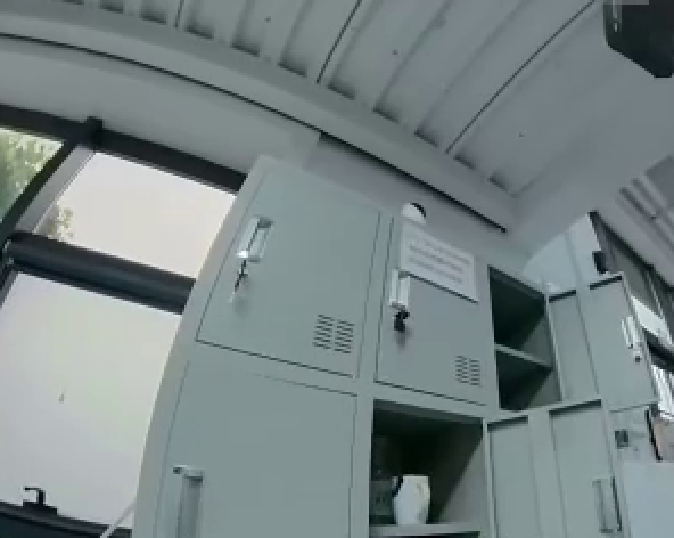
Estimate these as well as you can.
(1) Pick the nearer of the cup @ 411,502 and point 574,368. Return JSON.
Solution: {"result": "cup @ 411,502"}
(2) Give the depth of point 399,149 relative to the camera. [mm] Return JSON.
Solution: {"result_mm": 1758}
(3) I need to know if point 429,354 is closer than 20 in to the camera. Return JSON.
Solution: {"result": false}
